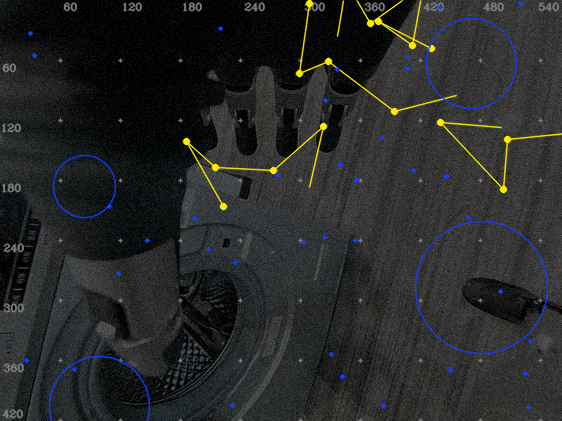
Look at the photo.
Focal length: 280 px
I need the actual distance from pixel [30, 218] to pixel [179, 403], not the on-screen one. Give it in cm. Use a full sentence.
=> Going straight from pixel [30, 218] to pixel [179, 403] covers 42.4 cm.
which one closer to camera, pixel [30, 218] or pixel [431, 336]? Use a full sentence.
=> In this photo, of pixel [30, 218] and pixel [431, 336], the one closer to the camera is pixel [30, 218].
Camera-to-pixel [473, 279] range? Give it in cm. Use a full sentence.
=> Pixel [473, 279] sits 58.6 cm from the camera.
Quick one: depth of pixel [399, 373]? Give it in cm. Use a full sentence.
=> From the viewpoint of this photo, pixel [399, 373] is 65.5 cm away.
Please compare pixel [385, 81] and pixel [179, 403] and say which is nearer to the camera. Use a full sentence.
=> Of pixel [385, 81] and pixel [179, 403], the shallower in depth is pixel [179, 403].
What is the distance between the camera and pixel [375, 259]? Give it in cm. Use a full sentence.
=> Pixel [375, 259] lies at roughly 74.7 cm from the camera.
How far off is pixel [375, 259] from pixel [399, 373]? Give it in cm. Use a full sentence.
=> Pixel [375, 259] lies at a distance from pixel [399, 373] of about 27.6 cm.
